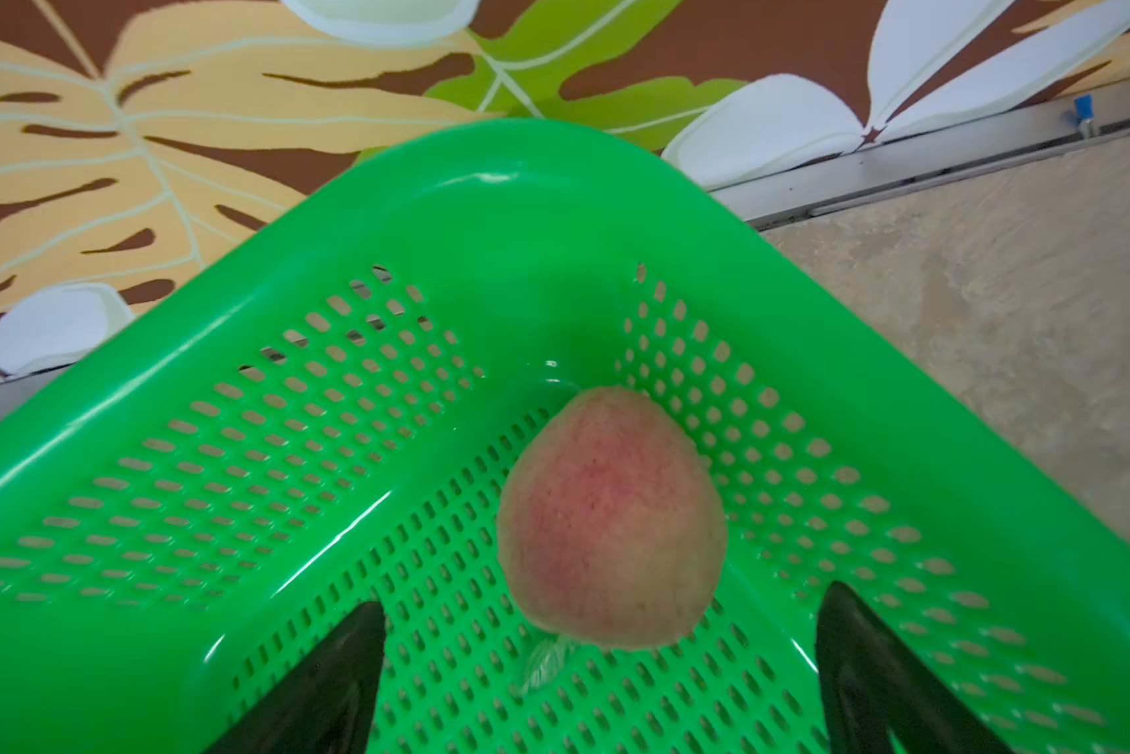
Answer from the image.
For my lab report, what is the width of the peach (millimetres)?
62

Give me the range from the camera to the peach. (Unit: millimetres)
108

